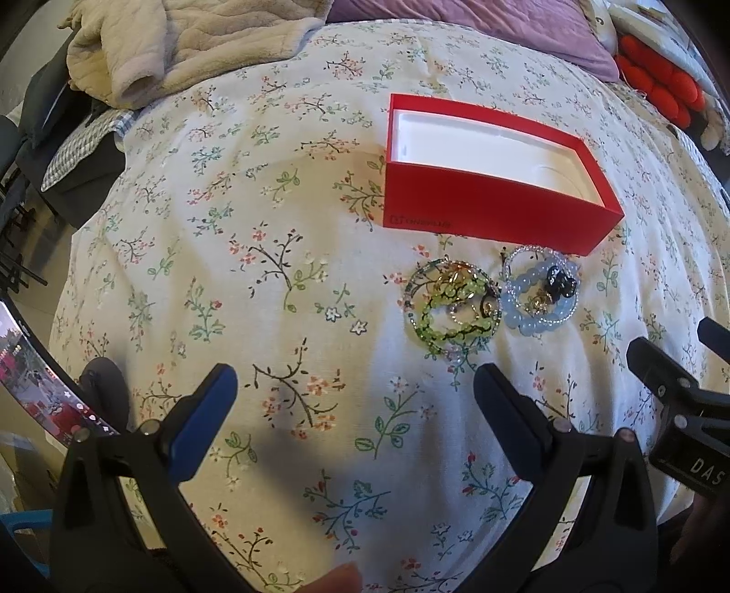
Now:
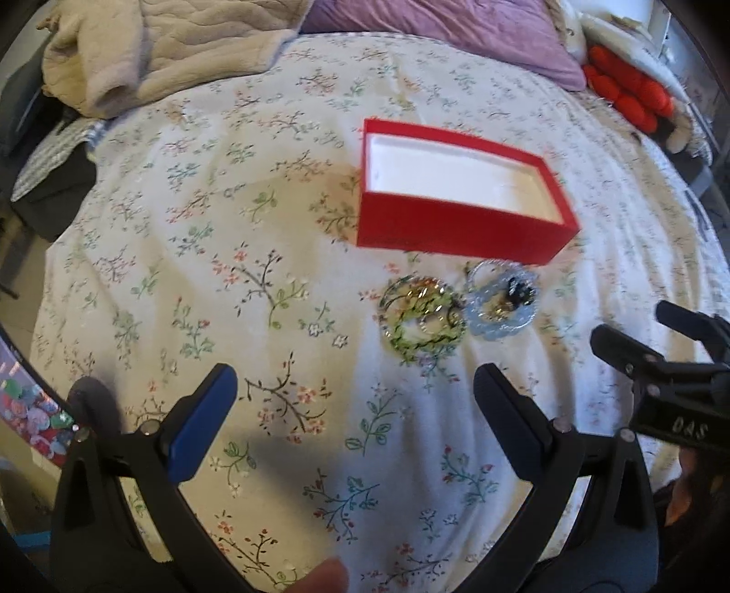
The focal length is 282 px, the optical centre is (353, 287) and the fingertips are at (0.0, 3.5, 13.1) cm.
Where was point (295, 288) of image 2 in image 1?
[314, 269]
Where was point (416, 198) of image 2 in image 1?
[446, 170]
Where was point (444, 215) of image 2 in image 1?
[477, 191]
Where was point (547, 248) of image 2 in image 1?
[588, 236]
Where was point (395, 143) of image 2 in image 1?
[424, 120]
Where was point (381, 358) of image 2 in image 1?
[403, 349]
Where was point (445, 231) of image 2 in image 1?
[479, 210]
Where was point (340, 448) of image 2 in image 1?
[348, 448]
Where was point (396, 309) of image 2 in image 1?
[424, 295]
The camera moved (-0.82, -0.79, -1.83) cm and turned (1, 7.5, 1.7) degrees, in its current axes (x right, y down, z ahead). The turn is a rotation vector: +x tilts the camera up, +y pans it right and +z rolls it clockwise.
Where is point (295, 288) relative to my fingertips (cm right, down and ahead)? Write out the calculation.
Match in image 1: (314, 269)
Lens distortion: small
Corrected for the turn = (314, 269) rotated by (-1, -7.5, -1.7) degrees = (275, 275)
Disparity in x = 275 - 295 = -20 px
Pixels from centre = 275 - 353 = -78 px
Depth = (focal length * move right - pixels from centre * move ahead) / disparity = (282 * (-0.82) - (-78) * (-1.83)) / (-20) = (-231.24 - 142.74) / (-20) = -373.98 / (-20) = 18.7 cm
Right of the camera = (x - centre x) * depth / focal length = (295 - 353) * 18.7 / 282 = -3.8 cm
Down from the camera = (y - centre y) * depth / focal length = (288 - 287) * 18.7 / 282 = 0.1 cm
Offset = (right, down, depth) - fingertips = (-3.8, 0.1, 18.7) - (0.0, 3.5, 13.1) = (-3.8, -3.4, 5.6) cm
Between the fingers? no
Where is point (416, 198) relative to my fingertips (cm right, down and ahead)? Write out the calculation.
Match in image 1: (446, 170)
Lens distortion: too large to triangulate
Depth by eye ≈ 16.2 cm
Right of the camera ≈ 3.8 cm
Down from the camera ≈ -5.4 cm
Offset = (right, down, depth) - fingertips = (3.8, -5.4, 16.2) - (0.0, 3.5, 13.1) = (3.8, -8.9, 3.1) cm
Between the fingers? no
